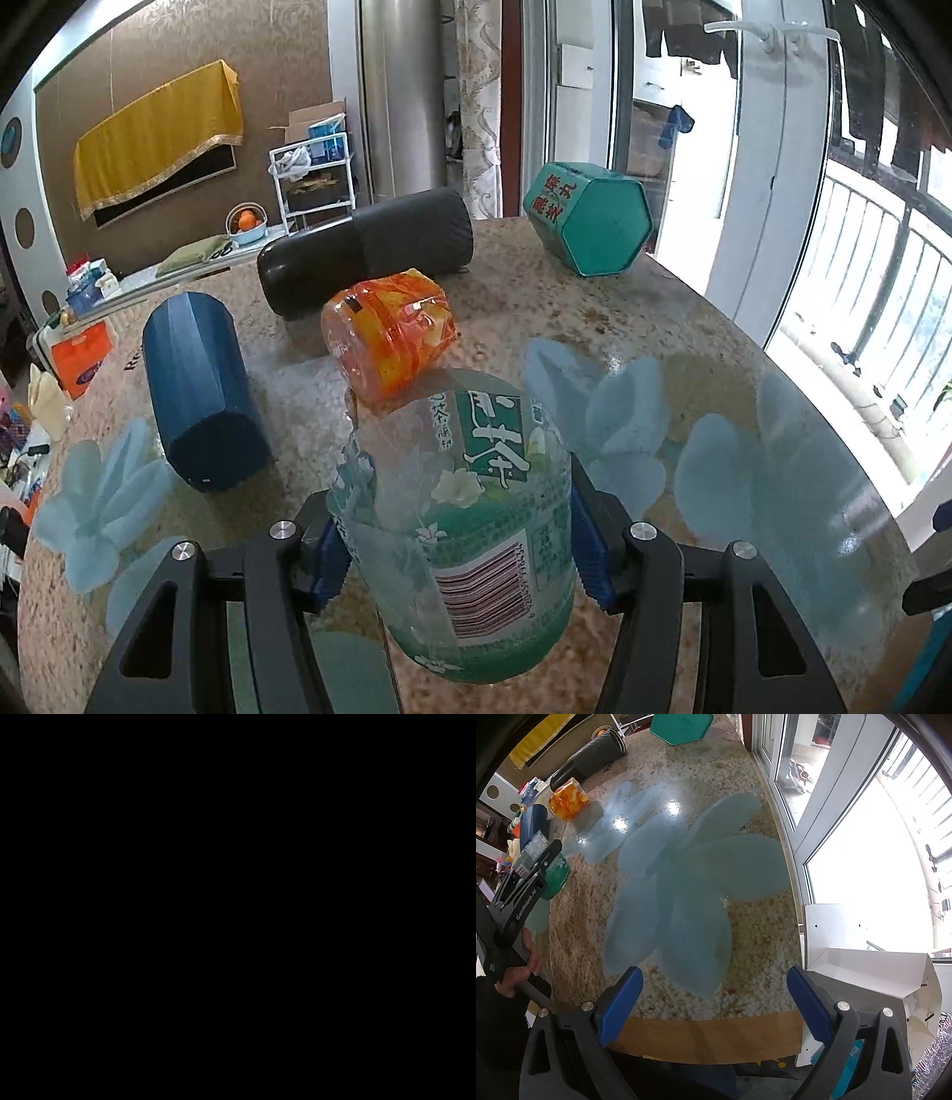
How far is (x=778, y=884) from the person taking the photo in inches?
6.47

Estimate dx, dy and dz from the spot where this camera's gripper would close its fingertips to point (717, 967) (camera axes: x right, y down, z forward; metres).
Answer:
(-0.001, 0.010, 0.031)

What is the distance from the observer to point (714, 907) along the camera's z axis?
0.168m

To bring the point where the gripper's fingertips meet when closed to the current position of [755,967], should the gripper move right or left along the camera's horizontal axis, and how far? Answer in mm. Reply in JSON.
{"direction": "right", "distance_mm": 34}

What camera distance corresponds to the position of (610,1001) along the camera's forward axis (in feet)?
0.233

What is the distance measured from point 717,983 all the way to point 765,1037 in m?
0.075

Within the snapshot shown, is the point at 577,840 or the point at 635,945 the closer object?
the point at 635,945

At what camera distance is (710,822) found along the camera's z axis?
18.1cm

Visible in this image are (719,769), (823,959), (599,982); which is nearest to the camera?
(599,982)

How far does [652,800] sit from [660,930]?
173 mm

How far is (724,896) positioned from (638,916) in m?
0.089

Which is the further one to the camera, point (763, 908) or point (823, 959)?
point (823, 959)

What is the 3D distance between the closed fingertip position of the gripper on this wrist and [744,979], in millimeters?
41

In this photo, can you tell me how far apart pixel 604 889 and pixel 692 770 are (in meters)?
0.203

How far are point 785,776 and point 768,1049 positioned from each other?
1.321 m

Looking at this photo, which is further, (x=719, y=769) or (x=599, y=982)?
(x=719, y=769)

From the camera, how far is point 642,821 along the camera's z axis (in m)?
0.192

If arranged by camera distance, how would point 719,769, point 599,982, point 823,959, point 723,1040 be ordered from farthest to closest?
1. point 823,959
2. point 719,769
3. point 599,982
4. point 723,1040

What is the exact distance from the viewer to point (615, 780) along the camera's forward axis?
0.712ft

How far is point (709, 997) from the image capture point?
157 mm

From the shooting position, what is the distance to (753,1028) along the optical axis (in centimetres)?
14.8

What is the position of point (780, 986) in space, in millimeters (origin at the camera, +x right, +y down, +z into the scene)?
(59, 64, 152)

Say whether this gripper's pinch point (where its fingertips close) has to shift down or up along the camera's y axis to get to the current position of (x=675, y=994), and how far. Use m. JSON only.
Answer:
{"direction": "down", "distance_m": 0.038}

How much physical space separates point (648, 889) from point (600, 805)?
0.194 m

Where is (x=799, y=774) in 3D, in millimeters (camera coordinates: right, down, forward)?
(531, -909, 811)

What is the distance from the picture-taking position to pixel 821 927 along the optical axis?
378 mm

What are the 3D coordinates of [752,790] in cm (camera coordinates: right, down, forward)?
(4.4, -15.4, 18.2)
